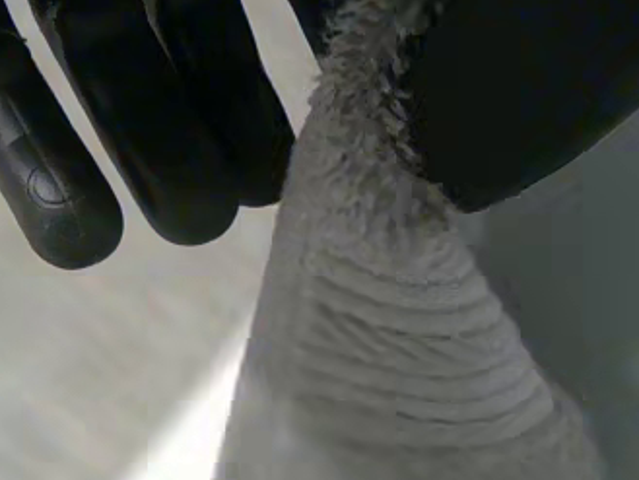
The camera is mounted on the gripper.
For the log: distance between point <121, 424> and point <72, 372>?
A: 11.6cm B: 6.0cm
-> B
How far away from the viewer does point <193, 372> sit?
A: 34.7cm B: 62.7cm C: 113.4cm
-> B
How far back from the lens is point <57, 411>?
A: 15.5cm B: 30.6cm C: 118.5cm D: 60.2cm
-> D
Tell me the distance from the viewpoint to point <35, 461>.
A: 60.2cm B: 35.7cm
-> A
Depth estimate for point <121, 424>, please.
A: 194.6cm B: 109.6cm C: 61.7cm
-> C
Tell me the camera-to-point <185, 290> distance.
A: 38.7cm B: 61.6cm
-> B
